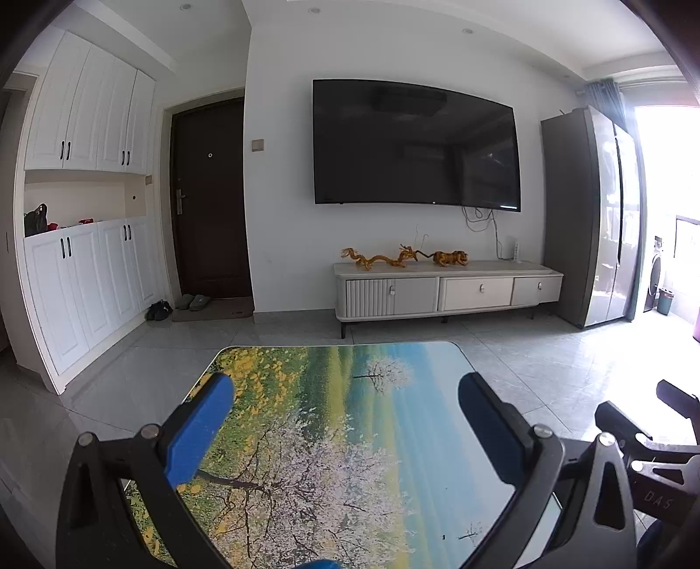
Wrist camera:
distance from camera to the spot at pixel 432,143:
5 ft
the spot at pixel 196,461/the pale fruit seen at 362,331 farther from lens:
Pale fruit not visible
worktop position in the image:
332,420
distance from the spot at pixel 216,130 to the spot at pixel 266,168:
3 ft
